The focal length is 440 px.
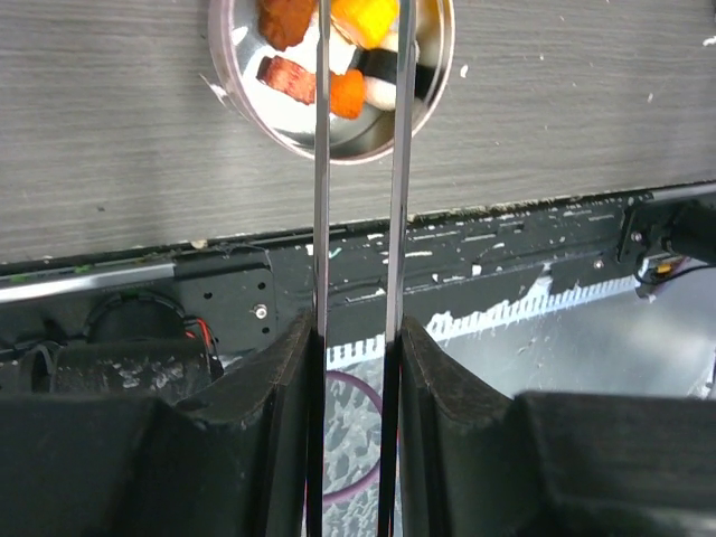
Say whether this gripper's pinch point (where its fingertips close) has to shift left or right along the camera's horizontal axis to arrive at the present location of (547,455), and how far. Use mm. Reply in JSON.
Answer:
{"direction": "right", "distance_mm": 16}

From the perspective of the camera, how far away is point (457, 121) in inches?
14.20

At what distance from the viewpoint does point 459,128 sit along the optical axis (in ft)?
1.193

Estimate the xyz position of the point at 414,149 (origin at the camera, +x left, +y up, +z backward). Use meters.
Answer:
(-0.045, 0.098, -0.355)

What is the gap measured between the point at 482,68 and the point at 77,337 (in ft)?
1.179

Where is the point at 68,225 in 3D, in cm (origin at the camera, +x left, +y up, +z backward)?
(18.3, 2.9, -27.4)

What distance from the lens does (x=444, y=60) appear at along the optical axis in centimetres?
27.2

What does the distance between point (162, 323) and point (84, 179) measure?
3.97 inches

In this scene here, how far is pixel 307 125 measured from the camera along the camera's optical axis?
0.300 m

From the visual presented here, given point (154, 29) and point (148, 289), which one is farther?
point (148, 289)

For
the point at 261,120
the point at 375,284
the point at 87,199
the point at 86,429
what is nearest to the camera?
the point at 86,429

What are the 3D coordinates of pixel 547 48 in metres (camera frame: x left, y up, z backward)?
(-0.160, 0.188, -0.368)

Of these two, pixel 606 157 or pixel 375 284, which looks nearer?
pixel 375 284

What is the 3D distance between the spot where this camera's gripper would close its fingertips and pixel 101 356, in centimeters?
12.8

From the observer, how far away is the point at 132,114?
26.4 centimetres

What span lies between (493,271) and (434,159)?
0.145 metres

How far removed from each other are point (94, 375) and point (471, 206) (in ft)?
1.058

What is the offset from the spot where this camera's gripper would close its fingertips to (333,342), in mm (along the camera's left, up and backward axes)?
(20, -48, -245)

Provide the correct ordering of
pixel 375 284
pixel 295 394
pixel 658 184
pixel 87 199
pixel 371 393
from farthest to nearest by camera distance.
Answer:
pixel 658 184 → pixel 371 393 → pixel 375 284 → pixel 87 199 → pixel 295 394

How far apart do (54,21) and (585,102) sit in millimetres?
417

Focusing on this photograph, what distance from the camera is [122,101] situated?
10.20 inches

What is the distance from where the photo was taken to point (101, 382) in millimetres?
192

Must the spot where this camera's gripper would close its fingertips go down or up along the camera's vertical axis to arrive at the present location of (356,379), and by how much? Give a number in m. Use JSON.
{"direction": "down", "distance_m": 0.088}

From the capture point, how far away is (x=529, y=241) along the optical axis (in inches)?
17.78

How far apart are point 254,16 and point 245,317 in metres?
0.211

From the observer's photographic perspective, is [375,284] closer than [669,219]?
Yes

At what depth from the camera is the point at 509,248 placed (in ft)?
1.458
